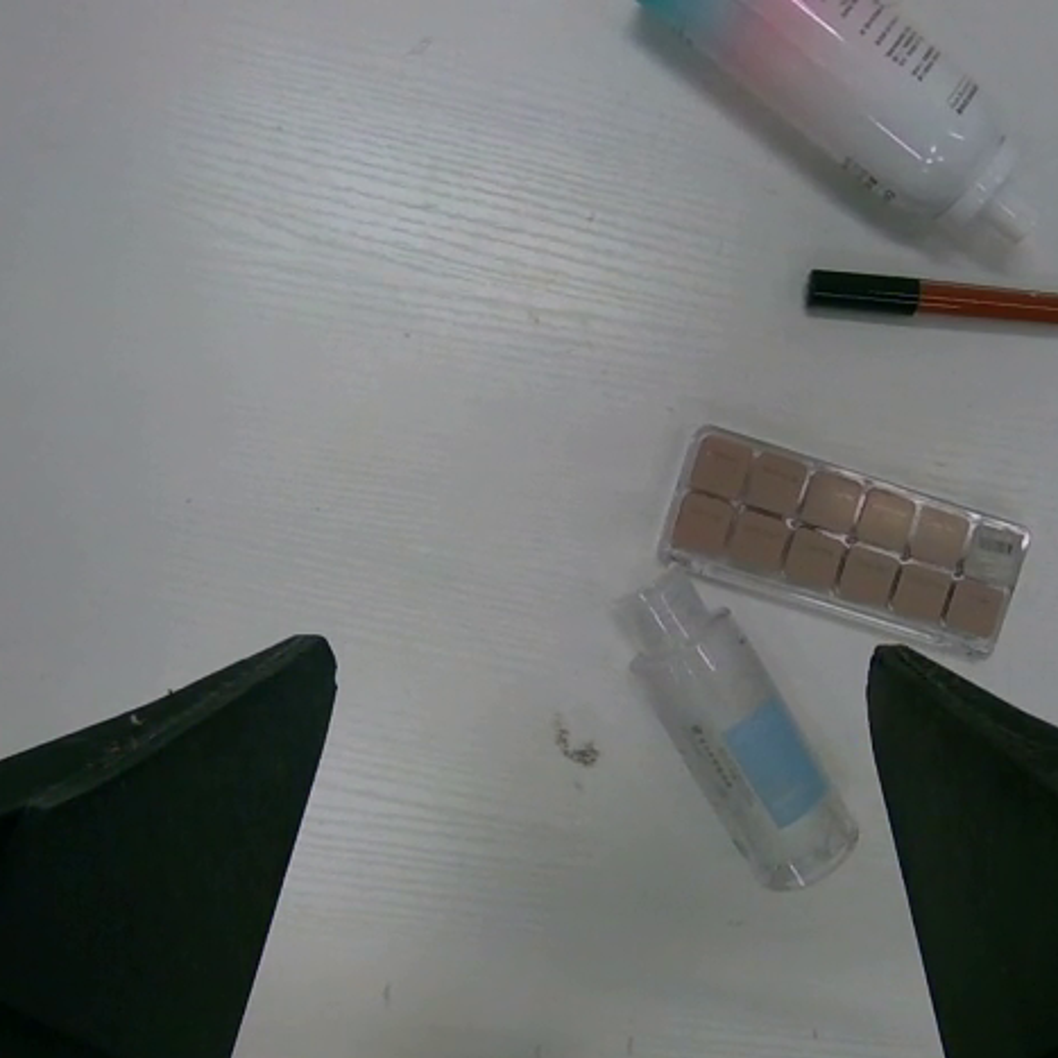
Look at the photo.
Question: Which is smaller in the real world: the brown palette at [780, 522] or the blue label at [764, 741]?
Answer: The blue label.

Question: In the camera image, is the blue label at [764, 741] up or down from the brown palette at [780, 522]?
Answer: Down.

